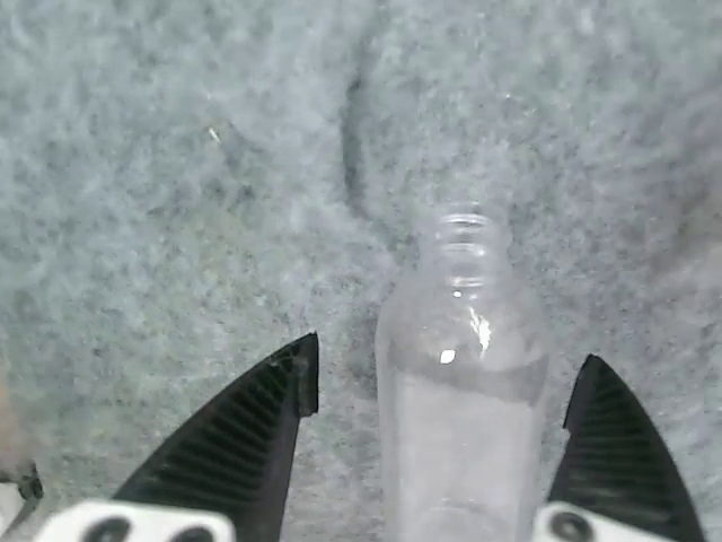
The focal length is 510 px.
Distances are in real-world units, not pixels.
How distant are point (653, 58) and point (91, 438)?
19.5 cm

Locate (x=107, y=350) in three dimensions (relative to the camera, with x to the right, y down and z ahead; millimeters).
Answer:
(-80, 24, 154)

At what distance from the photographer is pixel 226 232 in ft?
0.449

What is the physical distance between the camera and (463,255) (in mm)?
139

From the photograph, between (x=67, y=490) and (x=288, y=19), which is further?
(x=67, y=490)

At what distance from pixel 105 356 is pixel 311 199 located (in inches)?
3.23

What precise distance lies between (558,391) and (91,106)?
147 millimetres

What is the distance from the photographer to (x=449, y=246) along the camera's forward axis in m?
0.138

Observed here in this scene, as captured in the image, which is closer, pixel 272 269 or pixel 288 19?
pixel 288 19

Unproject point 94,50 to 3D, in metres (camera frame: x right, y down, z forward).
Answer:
(-0.064, -0.051, 0.118)

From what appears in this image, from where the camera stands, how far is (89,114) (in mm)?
124

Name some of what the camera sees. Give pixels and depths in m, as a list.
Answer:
- capless bottle [465, 418]: 0.150 m

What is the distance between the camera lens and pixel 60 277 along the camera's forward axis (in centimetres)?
14.4

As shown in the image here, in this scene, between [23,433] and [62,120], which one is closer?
[62,120]

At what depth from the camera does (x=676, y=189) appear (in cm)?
12.9

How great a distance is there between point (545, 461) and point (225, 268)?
0.366 ft

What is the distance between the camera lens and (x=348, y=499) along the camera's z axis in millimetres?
179

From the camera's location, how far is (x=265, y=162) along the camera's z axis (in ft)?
0.421
